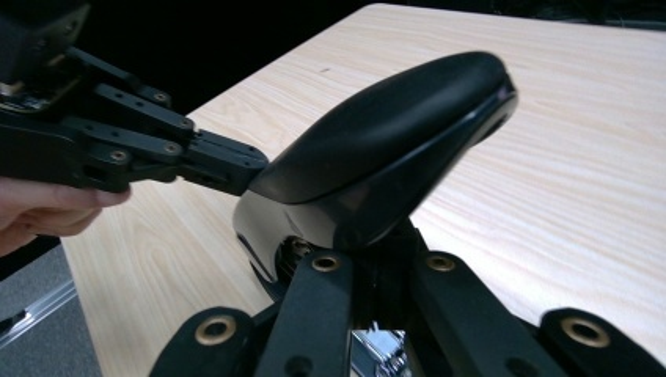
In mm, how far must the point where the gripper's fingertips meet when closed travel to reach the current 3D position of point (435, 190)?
193

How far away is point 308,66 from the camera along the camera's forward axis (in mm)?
504

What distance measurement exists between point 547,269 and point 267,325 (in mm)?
220

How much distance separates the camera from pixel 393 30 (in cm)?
52.3

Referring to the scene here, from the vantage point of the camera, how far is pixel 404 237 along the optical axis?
3.27 inches

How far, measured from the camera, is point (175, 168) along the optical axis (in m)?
0.164

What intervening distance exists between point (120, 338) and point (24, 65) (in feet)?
0.695

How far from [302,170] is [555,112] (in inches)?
13.14

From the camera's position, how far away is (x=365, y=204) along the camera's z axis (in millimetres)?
70

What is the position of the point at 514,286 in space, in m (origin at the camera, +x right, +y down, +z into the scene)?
(0.117, 0.064, 0.219)

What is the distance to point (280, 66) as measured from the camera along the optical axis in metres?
0.526

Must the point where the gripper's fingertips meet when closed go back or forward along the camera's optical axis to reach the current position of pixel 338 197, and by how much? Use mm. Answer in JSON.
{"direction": "back", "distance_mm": 40}

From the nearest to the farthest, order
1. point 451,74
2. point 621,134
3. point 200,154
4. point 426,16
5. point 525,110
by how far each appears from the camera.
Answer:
point 451,74
point 200,154
point 621,134
point 525,110
point 426,16

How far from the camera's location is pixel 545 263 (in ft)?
0.737

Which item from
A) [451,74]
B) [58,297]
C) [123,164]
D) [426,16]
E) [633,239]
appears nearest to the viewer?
[451,74]

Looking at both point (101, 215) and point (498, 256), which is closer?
point (498, 256)

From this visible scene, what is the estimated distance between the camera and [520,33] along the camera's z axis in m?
0.433

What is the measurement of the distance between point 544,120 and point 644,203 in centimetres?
11.1

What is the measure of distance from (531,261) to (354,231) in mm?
204

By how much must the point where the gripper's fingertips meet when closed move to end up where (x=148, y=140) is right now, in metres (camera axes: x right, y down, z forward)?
(-0.096, -0.029, 0.048)

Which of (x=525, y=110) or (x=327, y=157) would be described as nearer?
(x=327, y=157)

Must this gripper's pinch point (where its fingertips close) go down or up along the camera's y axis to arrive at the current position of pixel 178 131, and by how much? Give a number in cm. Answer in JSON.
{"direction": "up", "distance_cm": 3.7}

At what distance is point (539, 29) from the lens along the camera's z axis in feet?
1.411

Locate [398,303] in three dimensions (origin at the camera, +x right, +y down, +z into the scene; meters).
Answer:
(0.015, 0.027, 0.080)

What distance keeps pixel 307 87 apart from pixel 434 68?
417 mm

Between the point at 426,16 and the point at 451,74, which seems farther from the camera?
the point at 426,16

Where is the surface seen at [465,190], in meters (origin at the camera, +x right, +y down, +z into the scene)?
(0.110, 0.002, 0.281)
